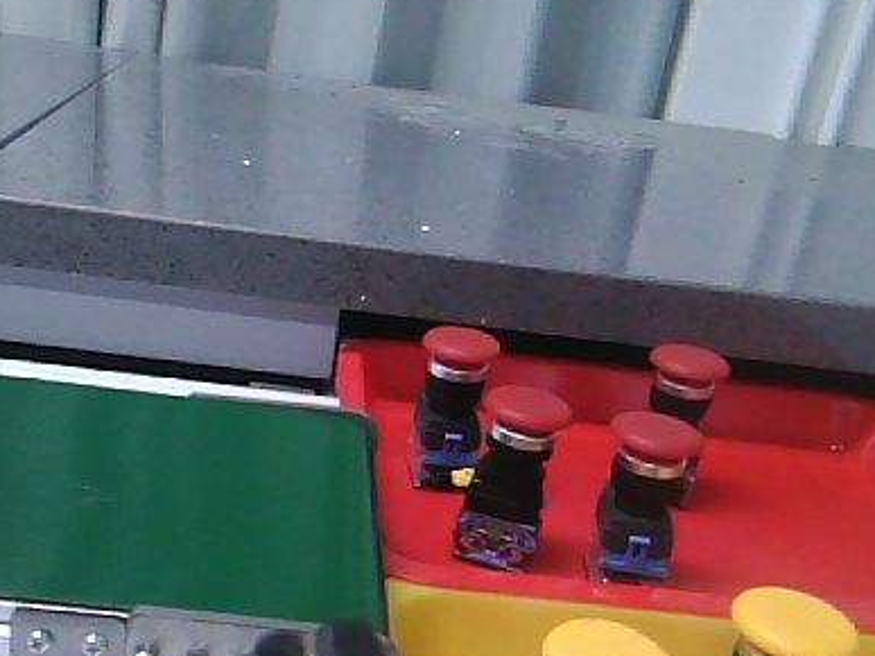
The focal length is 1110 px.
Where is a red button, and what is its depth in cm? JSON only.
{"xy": [661, 437], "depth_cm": 46.1}
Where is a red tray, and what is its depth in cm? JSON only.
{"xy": [826, 494], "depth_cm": 60.3}
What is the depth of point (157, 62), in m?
1.13
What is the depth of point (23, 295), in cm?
62.8
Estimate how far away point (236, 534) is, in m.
0.37
